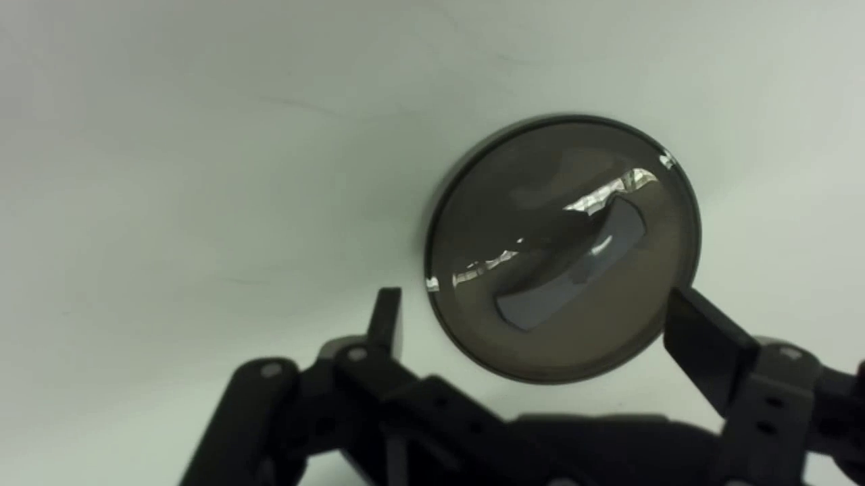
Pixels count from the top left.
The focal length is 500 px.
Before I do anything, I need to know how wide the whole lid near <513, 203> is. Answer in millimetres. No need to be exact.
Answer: 117 mm.
